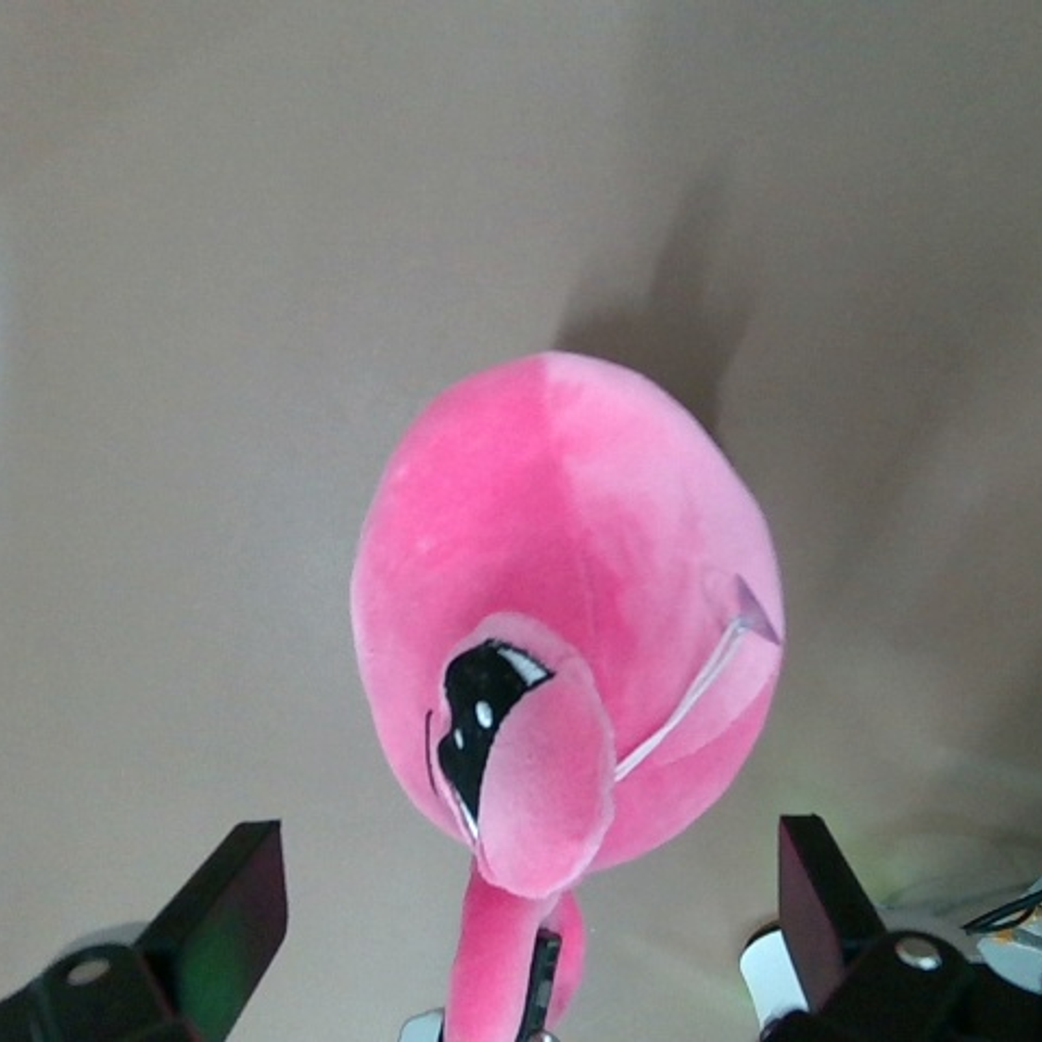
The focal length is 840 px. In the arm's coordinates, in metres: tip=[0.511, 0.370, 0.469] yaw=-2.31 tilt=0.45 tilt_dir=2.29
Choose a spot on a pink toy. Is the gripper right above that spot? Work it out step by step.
Pink toy: pixel (563, 565)
Going straight down, the gripper lands at: (545, 707)
Offset right in the picture ~ 0.002 m
Offset up in the picture ~ 0.008 m
Picture right, in the arm's axes = (cos(yaw), sin(yaw)) = (cos(-2.31), sin(-2.31)) = (-0.674, -0.739)
Picture up, in the arm's axes = (-sin(yaw), cos(yaw)) = (0.739, -0.674)
Move = offset right * picture right + offset up * picture up = 0.002 * (-0.674, -0.739) + 0.008 * (0.739, -0.674) = (0.005, -0.007) m
Goal = tip + move = (0.511, 0.370) + (0.005, -0.007) = (0.516, 0.363) m
Distance to move = sqrt(0.005**2 + (-0.007)**2) = 0.009 m
Lined up (within 0.02 m)? 0.009 < 0.02, so yes
